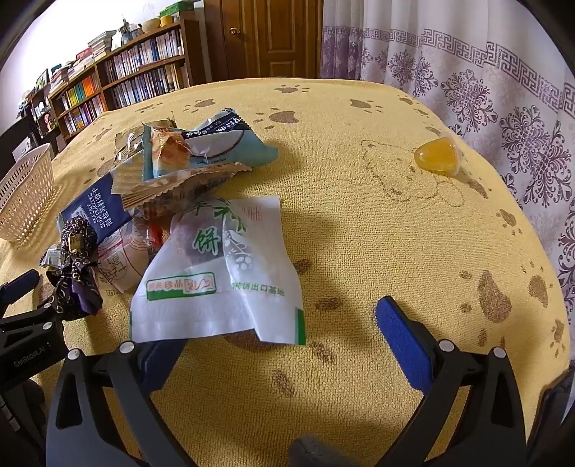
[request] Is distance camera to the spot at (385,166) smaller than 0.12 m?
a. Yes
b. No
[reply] b.
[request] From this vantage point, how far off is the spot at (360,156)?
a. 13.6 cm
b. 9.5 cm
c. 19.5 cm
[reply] c.
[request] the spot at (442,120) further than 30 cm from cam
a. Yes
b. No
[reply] a.
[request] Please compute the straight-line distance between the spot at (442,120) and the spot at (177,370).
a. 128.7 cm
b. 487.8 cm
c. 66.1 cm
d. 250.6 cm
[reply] c.
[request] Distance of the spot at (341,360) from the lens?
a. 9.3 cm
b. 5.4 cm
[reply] a.
